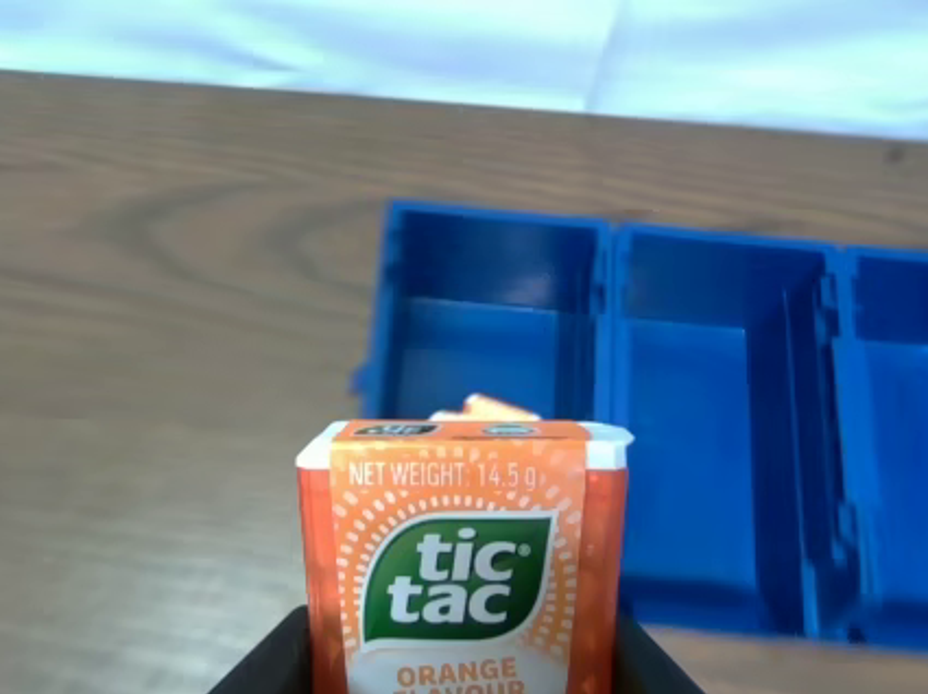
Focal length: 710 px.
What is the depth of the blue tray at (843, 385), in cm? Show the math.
True size ≈ 17.3 cm
Edge pixels: (729, 632), (768, 239)
Size in the image = √((768 - 729)² + (632 - 239)²) = 395 px
Depth = focal length × true size / size in the image = 710 × 17.3 / 395 = 31.1 cm
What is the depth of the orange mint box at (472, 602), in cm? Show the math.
True size ≈ 3.4 cm
Edge pixels: (308, 602), (614, 602)
Size in the image = 614 - 308 = 306 px
Depth = focal length × true size / size in the image = 710 × 3.4 / 306 = 7.9 cm
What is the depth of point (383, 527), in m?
0.07
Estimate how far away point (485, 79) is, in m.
0.39
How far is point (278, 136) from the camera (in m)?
0.41
